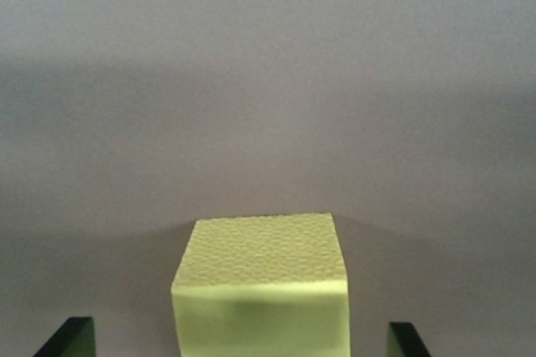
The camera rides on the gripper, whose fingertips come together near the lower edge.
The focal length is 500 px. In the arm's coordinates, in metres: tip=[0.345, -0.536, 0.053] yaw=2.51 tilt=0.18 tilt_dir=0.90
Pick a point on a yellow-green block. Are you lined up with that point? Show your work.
Yellow-green block: at (266, 323)
Going straight down, the gripper lands at: (241, 342)
Gap right in the image ≈ 0.009 m
Gap up in the image ≈ 0.008 m
Image right, in the arm's axes = (cos(yaw), sin(yaw)) = (cos(2.51), sin(2.51)) = (-0.807, 0.590)
Image up, in the arm's axes = (-sin(yaw), cos(yaw)) = (-0.590, -0.807)
Move = gap right × image right + gap up × image up = 0.009 × (-0.807, 0.590) + 0.008 × (-0.590, -0.807) = (-0.012, -0.001) m
New position = tip + move = (0.345, -0.536) + (-0.012, -0.001) = (0.333, -0.537) m
Distance to move = √((-0.012)² + (-0.001)²) = 0.012 m
Lined up (within 0.02 m)? 0.012 < 0.02, so yes
